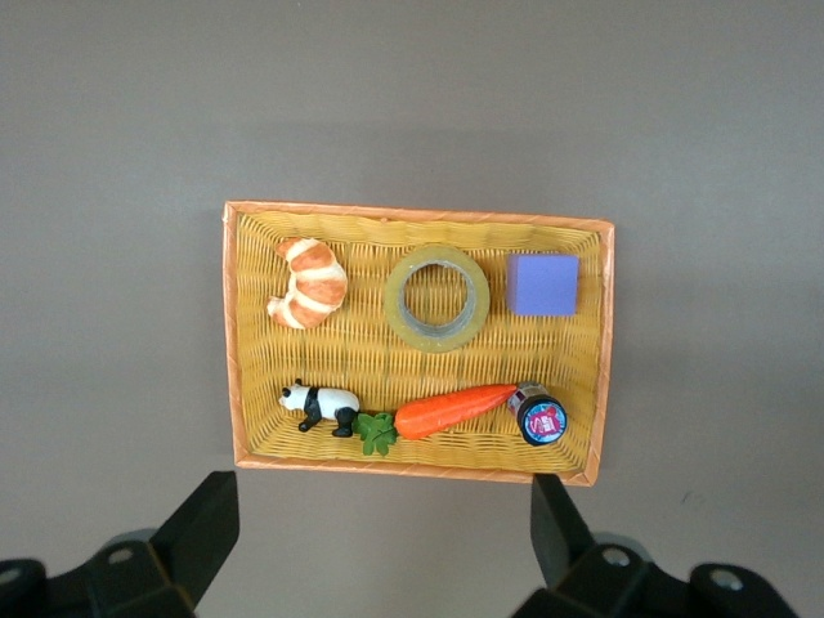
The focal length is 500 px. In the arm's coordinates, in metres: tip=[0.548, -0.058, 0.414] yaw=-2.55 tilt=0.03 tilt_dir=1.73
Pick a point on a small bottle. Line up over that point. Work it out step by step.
Small bottle: pixel (538, 412)
Where the gripper would land: (410, 334)
Error right in the image ≈ 0.128 m
Error up in the image ≈ -0.077 m
Image right, in the arm's axes = (cos(yaw), sin(yaw)) = (cos(-2.55), sin(-2.55)) = (-0.830, -0.558)
Image up, in the arm's axes = (-sin(yaw), cos(yaw)) = (0.558, -0.830)
Move = error right · image right + error up · image up = 0.128 · (-0.830, -0.558) + (-0.077) · (0.558, -0.830) = (-0.149, -0.008) m
Goal = tip + move = (0.548, -0.058) + (-0.149, -0.008) = (0.399, -0.066) m
Distance to move = √((-0.149)² + (-0.008)²) = 0.149 m
Lined up before the move (within 0.02 m)? 0.149 ≥ 0.02, so no
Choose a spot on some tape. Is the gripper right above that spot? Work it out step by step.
Tape: pixel (430, 337)
Where the gripper would land: (410, 334)
Error right in the image ≈ 0.020 m
Error up in the image ≈ -0.004 m
Image right, in the arm's axes = (cos(yaw), sin(yaw)) = (cos(-2.55), sin(-2.55)) = (-0.830, -0.558)
Image up, in the arm's axes = (-sin(yaw), cos(yaw)) = (0.558, -0.830)
Move = error right · image right + error up · image up = 0.020 · (-0.830, -0.558) + (-0.004) · (0.558, -0.830) = (-0.019, -0.008) m
Goal = tip + move = (0.548, -0.058) + (-0.019, -0.008) = (0.529, -0.066) m
Distance to move = √((-0.019)² + (-0.008)²) = 0.021 m
Lined up (within 0.02 m)? 0.021 ≥ 0.02, so no
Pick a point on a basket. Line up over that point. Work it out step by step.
Basket: pixel (353, 353)
Where the gripper would land: (410, 334)
Error right in the image ≈ -0.069 m
Error up in the image ≈ -0.029 m
Image right, in the arm's axes = (cos(yaw), sin(yaw)) = (cos(-2.55), sin(-2.55)) = (-0.830, -0.558)
Image up, in the arm's axes = (-sin(yaw), cos(yaw)) = (0.558, -0.830)
Move = error right · image right + error up · image up = -0.069 · (-0.830, -0.558) + (-0.029) · (0.558, -0.830) = (0.041, 0.063) m
Goal = tip + move = (0.548, -0.058) + (0.041, 0.063) = (0.589, 0.005) m
Distance to move = √(0.041² + 0.063²) = 0.075 m
Lined up before the move (within 0.02 m)? 0.075 ≥ 0.02, so no
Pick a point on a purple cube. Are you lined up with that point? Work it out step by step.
Purple cube: pixel (542, 282)
Where the gripper would land: (410, 334)
Error right in the image ≈ 0.134 m
Error up in the image ≈ 0.052 m
Image right, in the arm's axes = (cos(yaw), sin(yaw)) = (cos(-2.55), sin(-2.55)) = (-0.830, -0.558)
Image up, in the arm's axes = (-sin(yaw), cos(yaw)) = (0.558, -0.830)
Move = error right · image right + error up · image up = 0.134 · (-0.830, -0.558) + 0.052 · (0.558, -0.830) = (-0.082, -0.118) m
Goal = tip + move = (0.548, -0.058) + (-0.082, -0.118) = (0.466, -0.176) m
Distance to move = √((-0.082)² + (-0.118)²) = 0.144 m
Lined up (within 0.02 m)? 0.144 ≥ 0.02, so no
